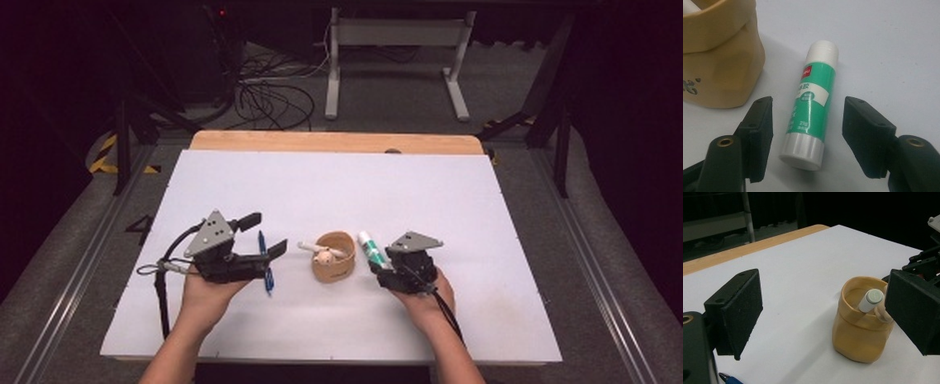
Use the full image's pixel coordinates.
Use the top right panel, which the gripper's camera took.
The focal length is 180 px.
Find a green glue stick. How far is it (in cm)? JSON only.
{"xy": [810, 110], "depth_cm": 10.9}
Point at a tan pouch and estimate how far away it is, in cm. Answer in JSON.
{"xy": [695, 53], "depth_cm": 8.8}
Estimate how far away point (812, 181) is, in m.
0.11
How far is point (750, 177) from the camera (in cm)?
7.2
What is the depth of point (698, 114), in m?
0.14
